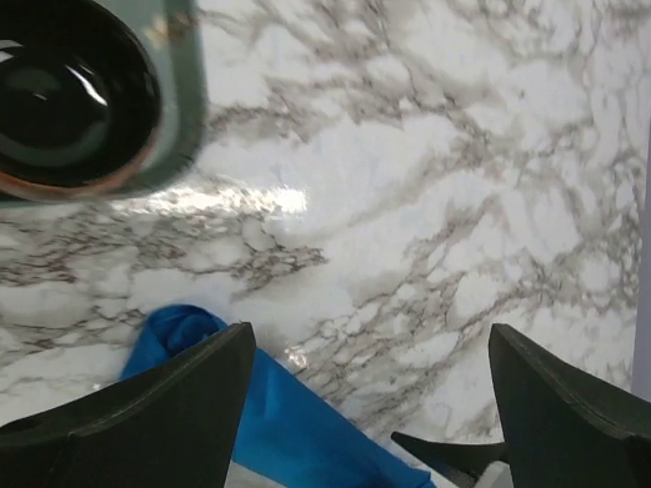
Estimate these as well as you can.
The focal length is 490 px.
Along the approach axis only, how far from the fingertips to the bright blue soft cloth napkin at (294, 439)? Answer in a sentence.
Depth-wise, along the approach, the bright blue soft cloth napkin lies in front of the fingers by 31 mm.

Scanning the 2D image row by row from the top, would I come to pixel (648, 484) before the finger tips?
No.

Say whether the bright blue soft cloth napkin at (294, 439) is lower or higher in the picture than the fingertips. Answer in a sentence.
The bright blue soft cloth napkin at (294, 439) is lower in the picture.

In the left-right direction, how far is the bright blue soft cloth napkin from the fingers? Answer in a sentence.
Lining my fingers up with the bright blue soft cloth napkin takes a sideways move of 52 mm left.

